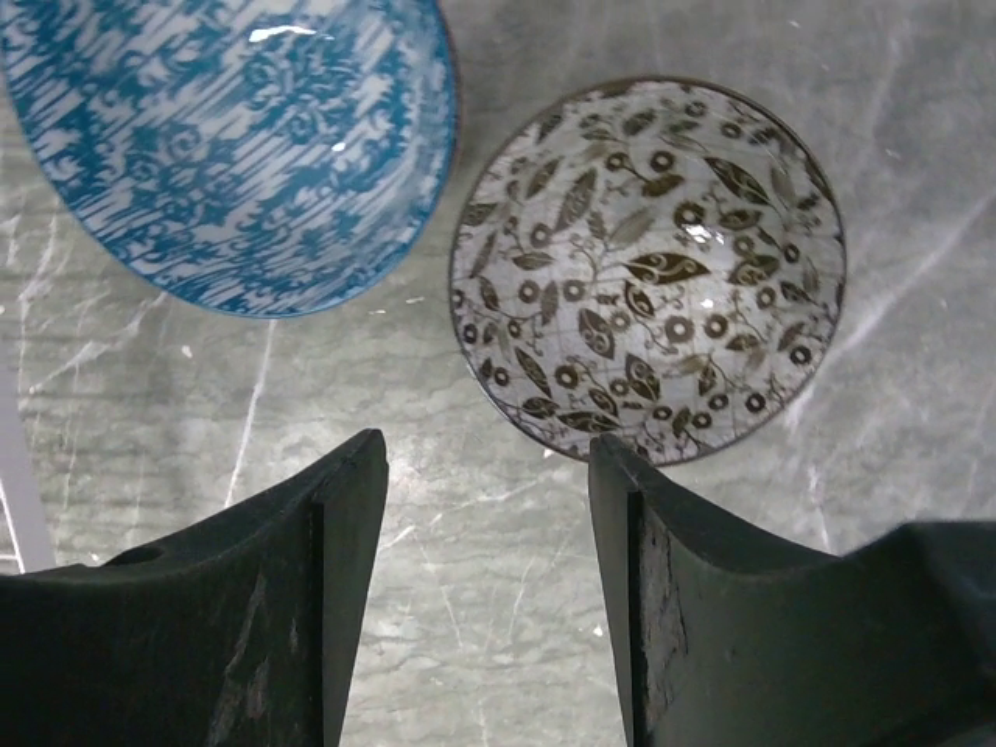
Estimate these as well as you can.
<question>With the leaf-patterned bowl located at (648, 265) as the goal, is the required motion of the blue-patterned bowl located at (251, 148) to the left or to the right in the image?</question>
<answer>right</answer>
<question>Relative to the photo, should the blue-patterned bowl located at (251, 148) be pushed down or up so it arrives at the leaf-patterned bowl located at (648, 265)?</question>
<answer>down</answer>
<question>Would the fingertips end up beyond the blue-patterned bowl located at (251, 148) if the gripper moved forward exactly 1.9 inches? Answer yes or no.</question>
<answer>no</answer>
